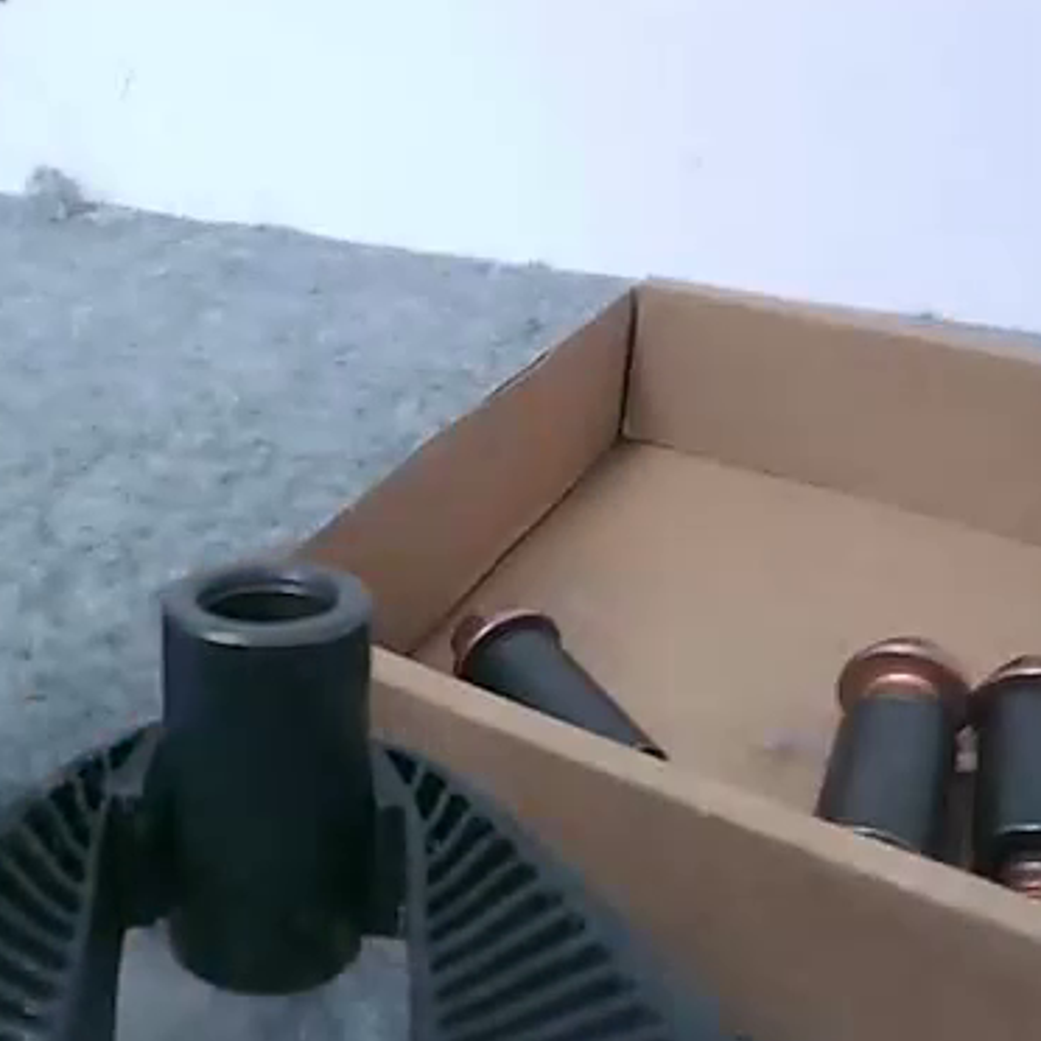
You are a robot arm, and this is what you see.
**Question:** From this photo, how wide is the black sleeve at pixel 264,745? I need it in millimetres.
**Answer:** About 20 millimetres.

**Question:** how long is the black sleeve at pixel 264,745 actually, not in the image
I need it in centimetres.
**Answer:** Estimated 3.9 centimetres.

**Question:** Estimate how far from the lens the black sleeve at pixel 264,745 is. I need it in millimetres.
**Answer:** I'd estimate 107 millimetres.

